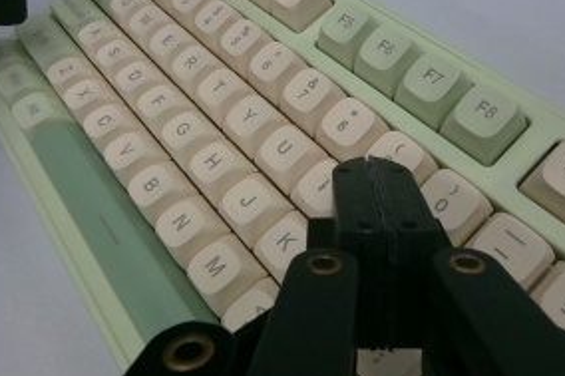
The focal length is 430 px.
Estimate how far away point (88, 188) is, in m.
0.144
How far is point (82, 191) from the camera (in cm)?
14.4
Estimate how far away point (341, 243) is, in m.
0.077
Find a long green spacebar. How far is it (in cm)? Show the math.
Pixel: (158, 297)
Edge pixels: (92, 248), (137, 215)
Size in pixels = √((137 - 92)² + (248 - 215)²) = 56 px
Physical size ≈ 1.7 cm
Distance = focal length × physical size / size in pixels = 430 × 1.7 / 56 = 13.1 cm
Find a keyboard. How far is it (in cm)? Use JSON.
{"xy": [207, 74], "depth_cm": 15.8}
